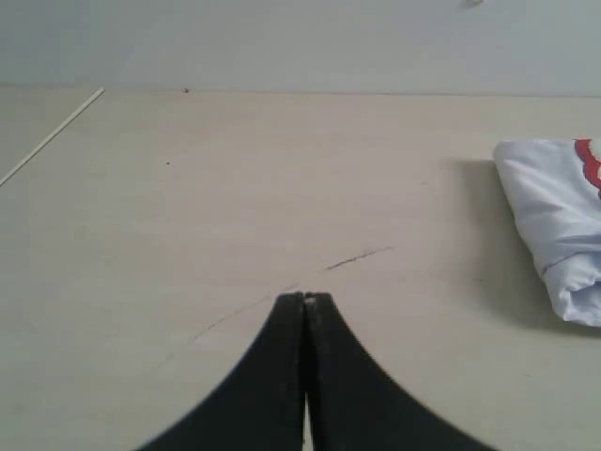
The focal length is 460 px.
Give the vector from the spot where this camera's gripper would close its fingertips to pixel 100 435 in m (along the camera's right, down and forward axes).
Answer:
(-0.117, 0.102, 0.152)

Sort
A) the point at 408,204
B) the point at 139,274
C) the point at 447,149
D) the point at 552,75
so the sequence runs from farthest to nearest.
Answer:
the point at 552,75
the point at 447,149
the point at 408,204
the point at 139,274

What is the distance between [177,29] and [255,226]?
0.35m

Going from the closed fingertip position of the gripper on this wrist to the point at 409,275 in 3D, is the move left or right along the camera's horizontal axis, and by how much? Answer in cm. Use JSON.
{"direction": "right", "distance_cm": 8.7}

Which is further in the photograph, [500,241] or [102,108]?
[102,108]

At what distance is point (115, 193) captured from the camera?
1.569 feet

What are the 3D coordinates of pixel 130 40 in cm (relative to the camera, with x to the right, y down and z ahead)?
(-23.1, -22.6, 64.2)

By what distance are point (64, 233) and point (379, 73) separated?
45.0cm

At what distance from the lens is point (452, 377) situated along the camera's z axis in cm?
29.6

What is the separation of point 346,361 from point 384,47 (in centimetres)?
60.4

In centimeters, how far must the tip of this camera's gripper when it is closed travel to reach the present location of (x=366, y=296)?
24.2

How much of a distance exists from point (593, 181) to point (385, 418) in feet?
1.41

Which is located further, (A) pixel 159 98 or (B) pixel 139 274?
(A) pixel 159 98

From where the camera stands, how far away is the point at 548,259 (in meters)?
0.34

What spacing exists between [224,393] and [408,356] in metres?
0.26

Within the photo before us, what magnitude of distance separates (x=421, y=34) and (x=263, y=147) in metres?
0.26

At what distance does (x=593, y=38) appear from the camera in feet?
1.95

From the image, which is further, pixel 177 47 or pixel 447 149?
pixel 177 47

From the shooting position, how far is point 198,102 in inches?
26.07

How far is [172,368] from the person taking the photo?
0.31m

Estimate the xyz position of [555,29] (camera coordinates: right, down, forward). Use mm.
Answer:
(326, -222, 593)

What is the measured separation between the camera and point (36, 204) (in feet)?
1.52

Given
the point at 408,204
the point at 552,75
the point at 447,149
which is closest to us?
the point at 408,204

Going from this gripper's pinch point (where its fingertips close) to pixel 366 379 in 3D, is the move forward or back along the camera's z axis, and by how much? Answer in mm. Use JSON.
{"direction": "back", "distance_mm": 43}

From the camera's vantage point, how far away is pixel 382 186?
18.77 inches

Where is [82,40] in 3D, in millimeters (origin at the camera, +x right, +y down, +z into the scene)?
(-300, -227, 647)

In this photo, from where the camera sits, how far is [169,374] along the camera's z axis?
0.996ft
